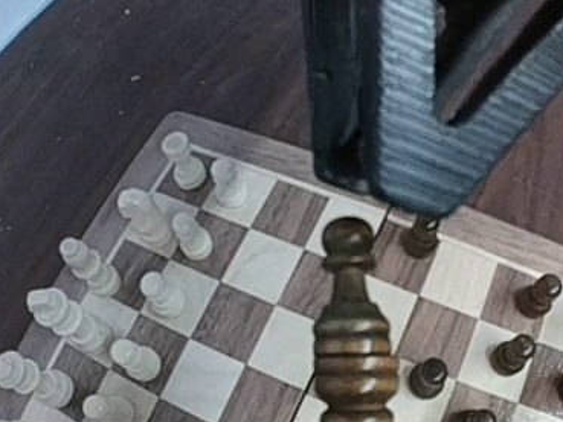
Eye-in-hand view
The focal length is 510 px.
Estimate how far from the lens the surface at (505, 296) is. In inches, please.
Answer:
8.6 inches
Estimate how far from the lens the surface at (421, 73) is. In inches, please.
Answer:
2.9 inches
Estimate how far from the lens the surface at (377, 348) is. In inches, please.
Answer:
3.4 inches
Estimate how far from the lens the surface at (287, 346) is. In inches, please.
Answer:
8.7 inches
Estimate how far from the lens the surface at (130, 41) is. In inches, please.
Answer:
14.9 inches
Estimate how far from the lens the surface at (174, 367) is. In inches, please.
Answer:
8.8 inches
